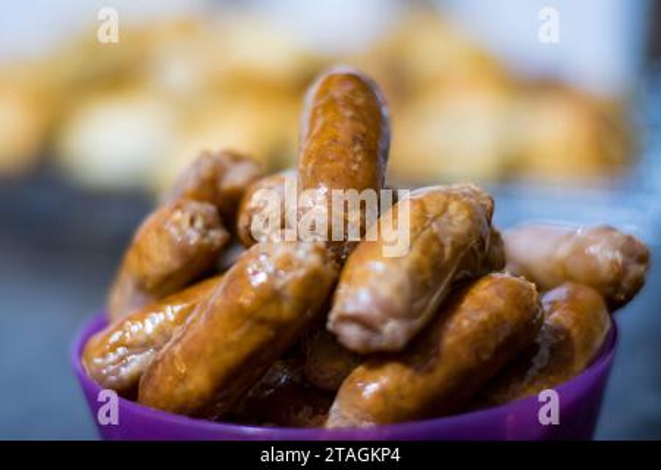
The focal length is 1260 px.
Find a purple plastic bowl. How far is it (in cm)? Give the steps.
Pixel: (436, 428)
Edge pixels: (93, 410), (595, 414)
Size in pixels = √((595 − 93)² + (414 − 410)²) = 502 px
Physical size ≈ 14.3 cm
Distance = focal length × physical size / size in pixels = 1260 × 14.3 / 502 = 35.9 cm
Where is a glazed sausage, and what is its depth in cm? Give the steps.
Pixel: (444, 357)
Edge pixels: (328, 426), (538, 295)
Size in pixels = √((538 − 328)² + (426 − 295)²) = 248 px
Physical size ≈ 7.0 cm
Distance = focal length × physical size / size in pixels = 1260 × 7.0 / 248 = 35.6 cm
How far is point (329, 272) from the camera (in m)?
0.36
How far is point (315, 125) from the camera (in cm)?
41.3
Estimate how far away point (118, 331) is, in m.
0.41
